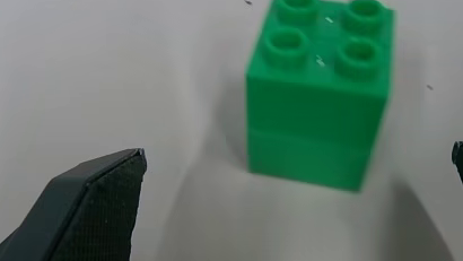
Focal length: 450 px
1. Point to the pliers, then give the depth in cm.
not in this picture
